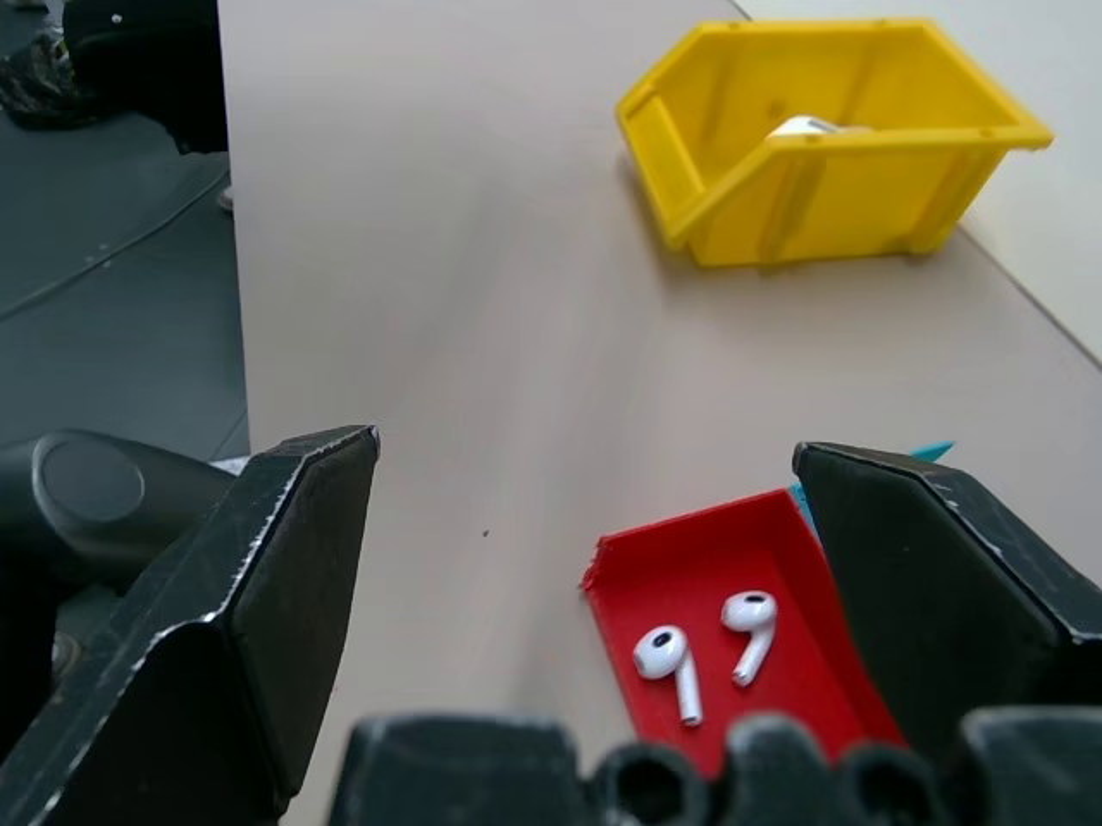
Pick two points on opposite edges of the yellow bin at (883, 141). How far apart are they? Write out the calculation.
Physical size ≈ 19.5 cm
Edges: (629, 145), (1051, 139)
Size in pixels = sqrt((1051 - 629)^2 + (145 - 139)^2) = 422 px
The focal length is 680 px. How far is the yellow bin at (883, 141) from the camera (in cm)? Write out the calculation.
Depth = focal length * physical size / size in pixels = 680 * 19.5 / 422 = 31.4 cm
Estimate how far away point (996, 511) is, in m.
0.069
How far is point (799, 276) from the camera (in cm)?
34.1
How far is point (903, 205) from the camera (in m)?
0.325
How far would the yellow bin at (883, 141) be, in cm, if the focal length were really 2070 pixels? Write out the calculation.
Depth = focal length * physical size / size in pixels = 2070 * 19.5 / 422 = 95.7 cm
